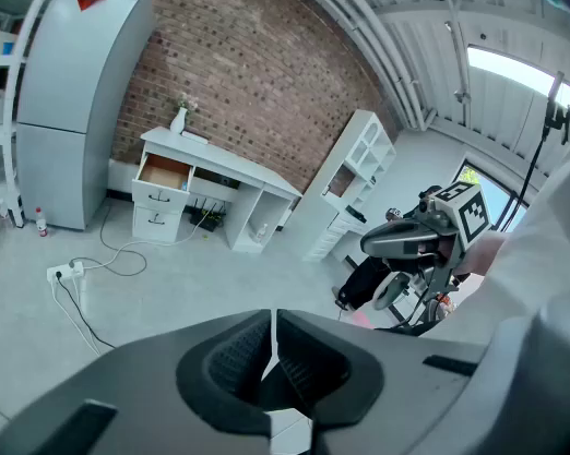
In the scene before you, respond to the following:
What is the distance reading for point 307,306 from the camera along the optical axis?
1553 millimetres

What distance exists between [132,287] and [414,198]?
3.576 metres

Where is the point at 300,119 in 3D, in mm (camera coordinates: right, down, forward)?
(198, -1268, 1752)

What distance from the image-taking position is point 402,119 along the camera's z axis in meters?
2.449

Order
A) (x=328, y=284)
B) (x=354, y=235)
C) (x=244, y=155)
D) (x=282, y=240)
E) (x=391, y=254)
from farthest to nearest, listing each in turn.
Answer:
(x=354, y=235) > (x=282, y=240) > (x=328, y=284) > (x=244, y=155) > (x=391, y=254)

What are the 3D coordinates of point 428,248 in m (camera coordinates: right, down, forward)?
(0.209, 0.029, 0.200)

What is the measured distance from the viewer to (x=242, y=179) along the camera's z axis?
123.1cm

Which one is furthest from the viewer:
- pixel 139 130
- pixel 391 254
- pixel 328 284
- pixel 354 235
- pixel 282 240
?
pixel 354 235

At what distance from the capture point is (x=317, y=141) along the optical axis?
204.6cm

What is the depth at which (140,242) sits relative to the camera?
104.8cm

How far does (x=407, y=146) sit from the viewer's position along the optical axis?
2.513m

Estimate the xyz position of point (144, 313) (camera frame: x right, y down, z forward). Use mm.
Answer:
(-815, 509, 714)

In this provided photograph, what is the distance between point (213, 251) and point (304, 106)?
1866 millimetres

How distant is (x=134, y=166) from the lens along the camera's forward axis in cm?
117.8

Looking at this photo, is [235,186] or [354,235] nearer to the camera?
[235,186]

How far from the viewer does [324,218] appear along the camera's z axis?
2.045 metres

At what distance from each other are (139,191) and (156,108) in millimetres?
925

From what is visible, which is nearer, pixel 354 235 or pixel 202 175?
pixel 202 175

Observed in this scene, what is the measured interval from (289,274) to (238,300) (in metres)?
0.759

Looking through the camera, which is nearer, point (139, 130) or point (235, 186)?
point (139, 130)

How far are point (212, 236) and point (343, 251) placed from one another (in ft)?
7.347

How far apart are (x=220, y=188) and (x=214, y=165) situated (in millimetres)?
629

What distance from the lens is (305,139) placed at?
1943mm
